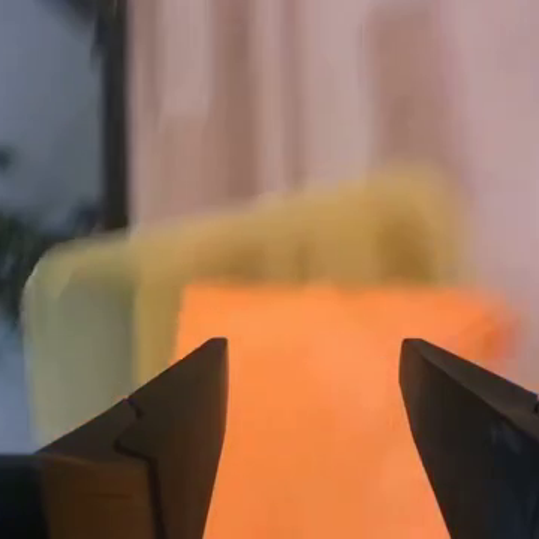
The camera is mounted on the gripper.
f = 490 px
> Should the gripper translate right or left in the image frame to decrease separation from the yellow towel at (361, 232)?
Right
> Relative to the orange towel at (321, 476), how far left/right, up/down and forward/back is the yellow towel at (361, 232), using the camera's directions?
Right by 2.2 centimeters; up by 10.4 centimeters; forward by 2.9 centimeters
